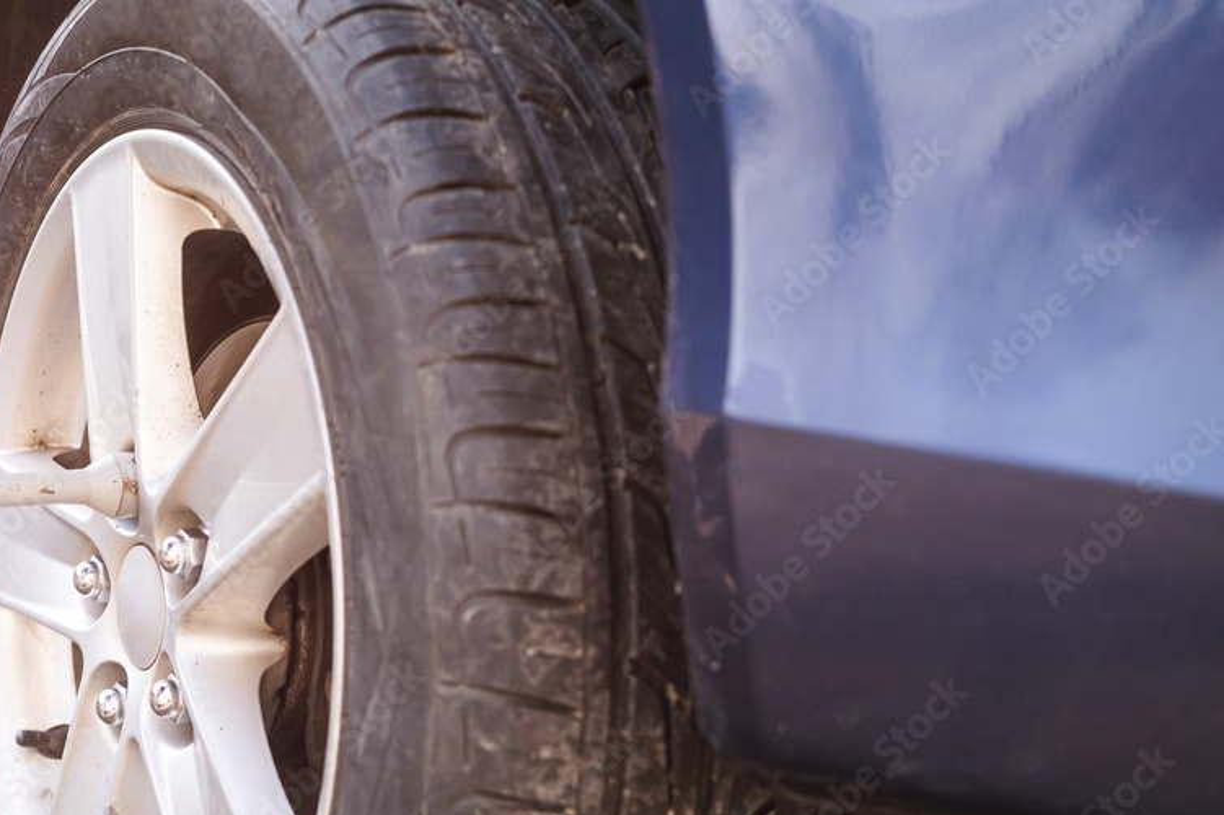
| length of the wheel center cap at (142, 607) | 5.7 cm |
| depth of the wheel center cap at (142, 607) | 104.7 cm |
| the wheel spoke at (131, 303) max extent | 15.9 cm |
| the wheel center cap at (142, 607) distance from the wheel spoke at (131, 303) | 14.4 cm |
